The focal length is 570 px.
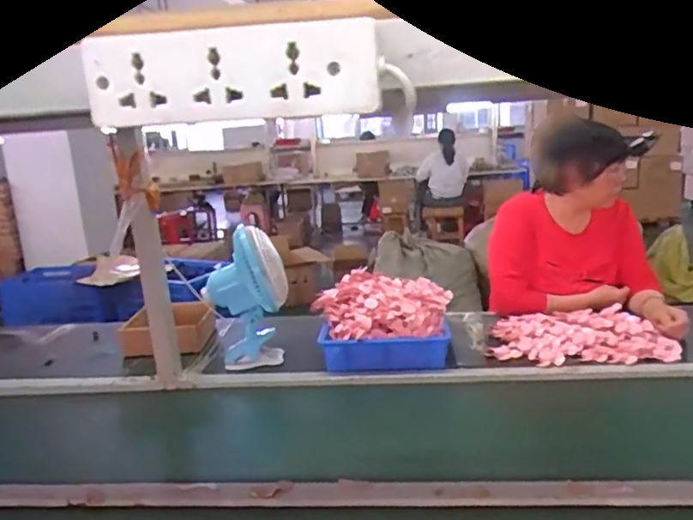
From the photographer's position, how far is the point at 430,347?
1.26 meters

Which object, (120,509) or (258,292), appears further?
(258,292)

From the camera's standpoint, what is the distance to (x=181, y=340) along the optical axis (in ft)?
4.39

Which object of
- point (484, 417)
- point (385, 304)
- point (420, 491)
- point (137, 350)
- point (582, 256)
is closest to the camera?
point (420, 491)

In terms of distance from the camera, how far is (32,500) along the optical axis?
0.89m

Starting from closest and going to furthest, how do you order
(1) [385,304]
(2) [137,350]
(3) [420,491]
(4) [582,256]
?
(3) [420,491], (1) [385,304], (2) [137,350], (4) [582,256]

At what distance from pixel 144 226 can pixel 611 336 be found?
106.5 cm

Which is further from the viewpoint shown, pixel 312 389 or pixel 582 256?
pixel 582 256

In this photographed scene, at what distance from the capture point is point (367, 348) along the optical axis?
4.143 ft

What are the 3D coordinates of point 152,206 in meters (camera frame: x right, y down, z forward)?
(-0.418, -0.115, 1.233)

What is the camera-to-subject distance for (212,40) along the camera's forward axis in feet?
1.06

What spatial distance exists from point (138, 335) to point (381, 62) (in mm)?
1232

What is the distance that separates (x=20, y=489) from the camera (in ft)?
2.90

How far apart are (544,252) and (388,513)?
1.02 metres

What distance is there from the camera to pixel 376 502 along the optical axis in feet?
2.67

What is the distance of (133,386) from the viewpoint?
4.245ft

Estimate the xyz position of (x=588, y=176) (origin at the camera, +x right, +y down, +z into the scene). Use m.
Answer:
(0.617, -0.213, 1.460)

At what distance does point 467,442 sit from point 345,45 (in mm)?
1024

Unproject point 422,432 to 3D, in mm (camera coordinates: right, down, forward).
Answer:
(161, 366, 1218)

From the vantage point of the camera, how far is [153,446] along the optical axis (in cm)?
122.8

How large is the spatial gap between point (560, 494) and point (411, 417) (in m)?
0.45

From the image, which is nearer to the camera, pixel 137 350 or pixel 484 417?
pixel 484 417

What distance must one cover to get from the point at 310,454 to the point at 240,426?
16.4 cm
